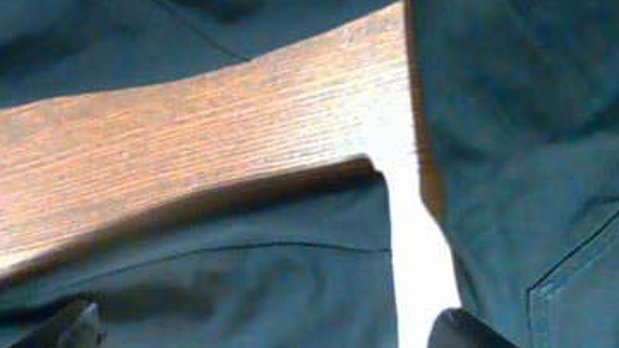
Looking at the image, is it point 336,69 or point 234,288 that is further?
point 234,288

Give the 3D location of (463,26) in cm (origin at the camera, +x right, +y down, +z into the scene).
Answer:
(7.5, -7.3, 27.4)

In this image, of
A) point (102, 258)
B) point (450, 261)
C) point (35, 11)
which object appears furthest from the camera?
point (450, 261)

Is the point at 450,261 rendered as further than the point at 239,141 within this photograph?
Yes

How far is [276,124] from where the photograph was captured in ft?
0.929

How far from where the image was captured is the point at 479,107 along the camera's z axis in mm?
285

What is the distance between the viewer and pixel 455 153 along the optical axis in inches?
11.47

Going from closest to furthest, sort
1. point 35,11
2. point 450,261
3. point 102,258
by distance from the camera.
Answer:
point 35,11 → point 102,258 → point 450,261

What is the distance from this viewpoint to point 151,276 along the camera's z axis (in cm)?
29.9

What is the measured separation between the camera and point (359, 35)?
0.275 meters

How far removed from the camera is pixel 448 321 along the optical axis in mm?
95

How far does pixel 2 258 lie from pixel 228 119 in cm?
14.1

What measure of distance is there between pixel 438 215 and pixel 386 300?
5.7cm

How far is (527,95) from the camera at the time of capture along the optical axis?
28.6 centimetres

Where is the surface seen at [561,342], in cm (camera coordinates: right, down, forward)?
(14.3, 9.5, 33.7)

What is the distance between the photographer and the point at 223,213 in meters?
0.294

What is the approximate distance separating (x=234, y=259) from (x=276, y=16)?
130 millimetres

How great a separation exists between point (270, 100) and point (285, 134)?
2.0 centimetres

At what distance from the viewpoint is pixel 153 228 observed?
11.49 inches

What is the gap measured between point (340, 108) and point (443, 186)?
0.067 meters

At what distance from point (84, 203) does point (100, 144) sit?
0.108ft

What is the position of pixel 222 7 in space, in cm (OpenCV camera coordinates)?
(-4.2, -8.0, 25.9)

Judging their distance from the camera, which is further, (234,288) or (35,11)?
(234,288)
